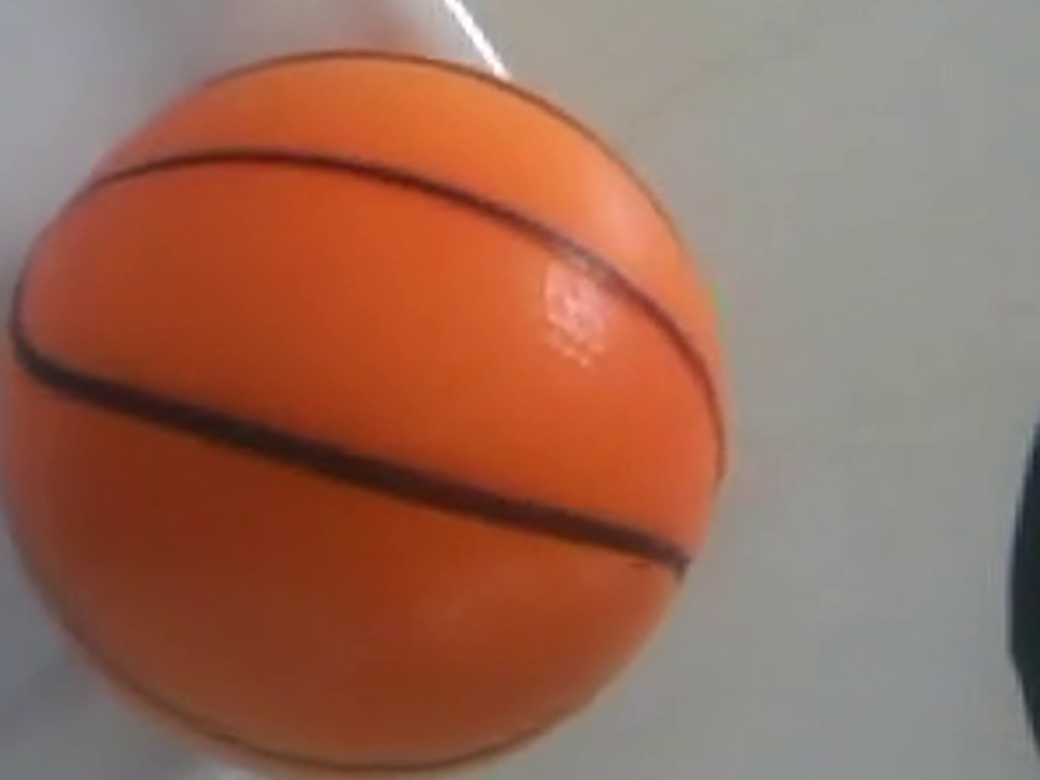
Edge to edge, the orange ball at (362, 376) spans 5 centimeters.
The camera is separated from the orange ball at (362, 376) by 12 centimeters.
